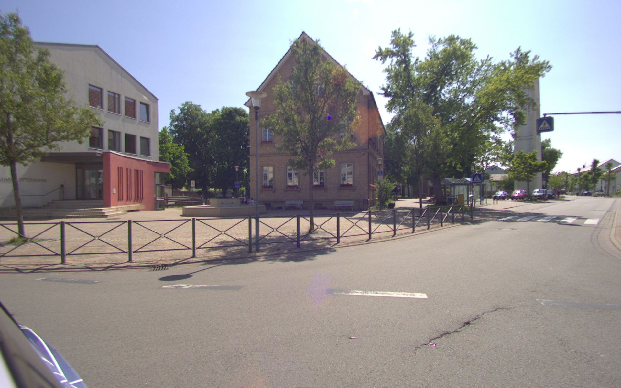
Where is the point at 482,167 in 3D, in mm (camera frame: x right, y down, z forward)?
(38483, -5306, 70303)

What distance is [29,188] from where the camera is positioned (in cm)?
2185

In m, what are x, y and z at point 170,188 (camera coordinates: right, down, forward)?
(-32.10, -1.11, 76.75)

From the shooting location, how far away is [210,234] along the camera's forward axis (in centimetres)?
1324

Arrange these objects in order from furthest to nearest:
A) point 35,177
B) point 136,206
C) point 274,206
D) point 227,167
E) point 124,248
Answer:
1. point 227,167
2. point 274,206
3. point 136,206
4. point 35,177
5. point 124,248

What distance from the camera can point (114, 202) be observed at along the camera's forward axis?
23.5m

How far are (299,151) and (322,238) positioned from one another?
14.2ft

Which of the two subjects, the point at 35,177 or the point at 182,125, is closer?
the point at 35,177

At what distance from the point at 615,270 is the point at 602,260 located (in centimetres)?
120

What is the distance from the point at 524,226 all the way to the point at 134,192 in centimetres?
2723

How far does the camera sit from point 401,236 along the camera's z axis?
12.3 metres

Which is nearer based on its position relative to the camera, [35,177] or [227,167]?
[35,177]

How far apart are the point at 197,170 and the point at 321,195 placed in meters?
24.3

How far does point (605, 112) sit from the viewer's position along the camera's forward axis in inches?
680

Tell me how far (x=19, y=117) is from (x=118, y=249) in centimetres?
485

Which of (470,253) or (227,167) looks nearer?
(470,253)

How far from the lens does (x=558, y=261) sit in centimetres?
736

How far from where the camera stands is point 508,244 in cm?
1020

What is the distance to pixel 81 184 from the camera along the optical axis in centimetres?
2526

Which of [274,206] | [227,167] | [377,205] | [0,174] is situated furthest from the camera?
[227,167]

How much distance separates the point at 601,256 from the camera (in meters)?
7.96

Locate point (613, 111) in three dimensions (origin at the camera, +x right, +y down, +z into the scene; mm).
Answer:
(16238, -4190, 17022)

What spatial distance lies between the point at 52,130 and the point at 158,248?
225 inches
